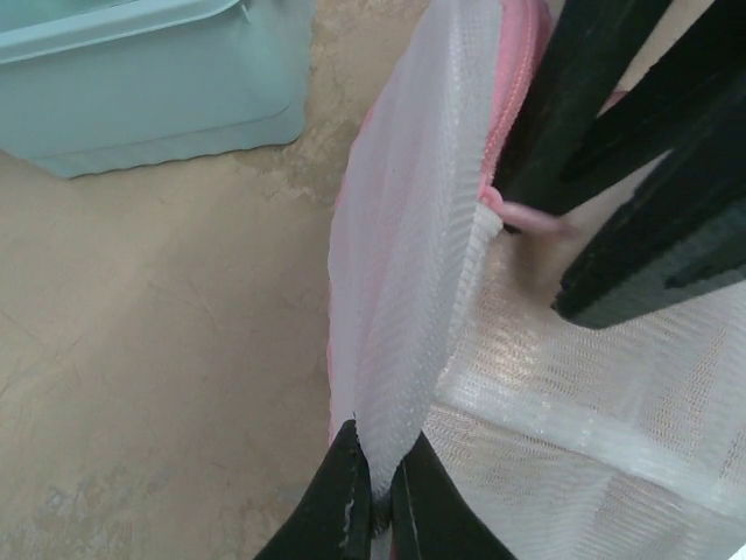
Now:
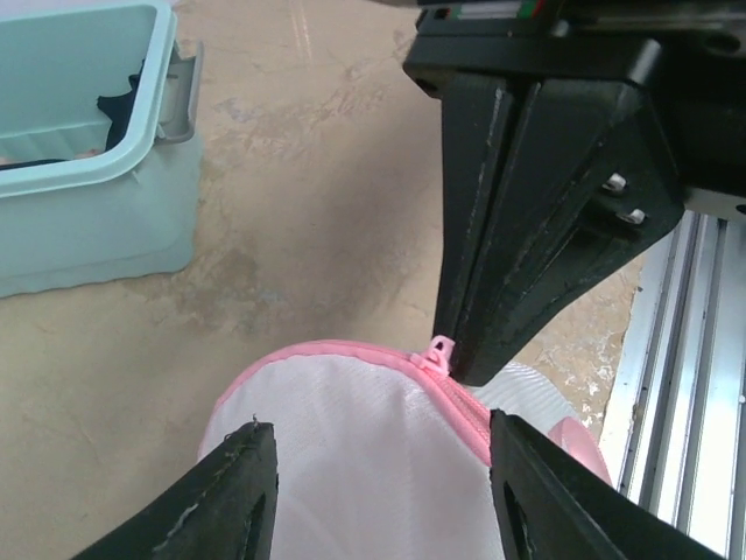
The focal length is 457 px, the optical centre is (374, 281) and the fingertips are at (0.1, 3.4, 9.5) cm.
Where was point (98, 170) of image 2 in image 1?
[204, 1]
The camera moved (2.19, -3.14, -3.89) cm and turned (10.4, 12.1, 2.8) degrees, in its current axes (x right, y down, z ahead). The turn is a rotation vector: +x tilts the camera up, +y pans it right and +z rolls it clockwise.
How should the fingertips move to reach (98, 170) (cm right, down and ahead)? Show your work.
Same point in image 1: (204, 1)
Lens distortion: small
Corrected for the turn = (204, 1) rotated by (-10.4, -12.1, -2.8) degrees = (93, 93)
Shift in y = 93 - 170 = -77 px
Pixels from centre = 93 - 281 = -188 px
Depth = (focal length · move down - pixels from centre · move ahead) / shift = (457 · (-3.14) - (-188) · (-3.89)) / (-77) = (-1434.98 - 731.32) / (-77) = -2166.3 / (-77) = 28.1 cm
Right of the camera ≈ -17.2 cm
Down from the camera ≈ -6.9 cm
Offset = (right, down, depth) - fingertips = (-17.2, -6.9, 28.1) - (0.1, 3.4, 9.5) = (-17.3, -10.3, 18.6) cm
Would the fingertips close on that exact spot? no
